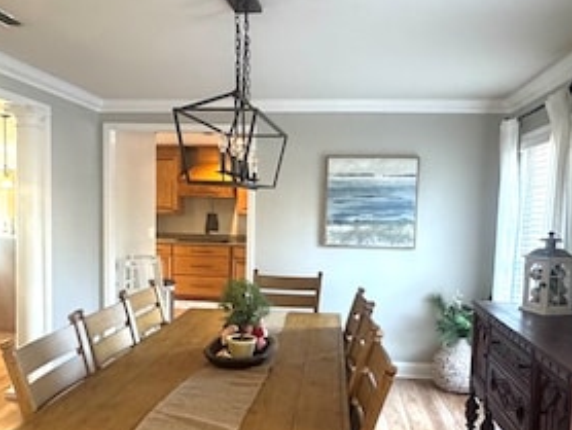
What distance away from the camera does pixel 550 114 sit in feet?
10.9

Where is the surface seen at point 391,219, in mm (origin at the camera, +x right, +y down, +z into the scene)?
(863, 64, 4648)

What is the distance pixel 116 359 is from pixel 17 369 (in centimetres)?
73

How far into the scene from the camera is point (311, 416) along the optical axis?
5.58 ft

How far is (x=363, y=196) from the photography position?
467 centimetres

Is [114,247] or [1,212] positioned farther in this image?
[1,212]

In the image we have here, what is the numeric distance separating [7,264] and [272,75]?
3883mm

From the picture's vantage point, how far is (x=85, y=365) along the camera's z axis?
2120mm

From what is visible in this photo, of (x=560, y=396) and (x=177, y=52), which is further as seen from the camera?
(x=177, y=52)

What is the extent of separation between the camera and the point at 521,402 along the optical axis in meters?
2.33

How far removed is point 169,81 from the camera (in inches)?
161

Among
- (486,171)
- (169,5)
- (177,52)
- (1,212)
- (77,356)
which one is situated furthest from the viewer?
(1,212)

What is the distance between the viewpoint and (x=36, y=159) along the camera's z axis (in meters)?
4.05

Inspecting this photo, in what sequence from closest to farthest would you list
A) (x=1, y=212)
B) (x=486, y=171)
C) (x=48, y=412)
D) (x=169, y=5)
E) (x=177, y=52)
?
(x=48, y=412)
(x=169, y=5)
(x=177, y=52)
(x=486, y=171)
(x=1, y=212)

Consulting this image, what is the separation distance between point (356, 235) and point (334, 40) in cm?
199

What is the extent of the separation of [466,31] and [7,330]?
5.44m

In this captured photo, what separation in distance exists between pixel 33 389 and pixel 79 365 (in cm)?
36

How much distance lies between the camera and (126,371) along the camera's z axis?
2.13 meters

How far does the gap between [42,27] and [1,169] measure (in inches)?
282

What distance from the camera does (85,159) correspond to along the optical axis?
4673mm

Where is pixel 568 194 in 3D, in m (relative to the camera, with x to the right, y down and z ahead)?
(1.55, -0.09, 3.15)

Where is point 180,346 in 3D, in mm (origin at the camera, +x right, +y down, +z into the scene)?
(-494, 623, 2536)

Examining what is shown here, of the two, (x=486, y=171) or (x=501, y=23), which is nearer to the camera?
(x=501, y=23)
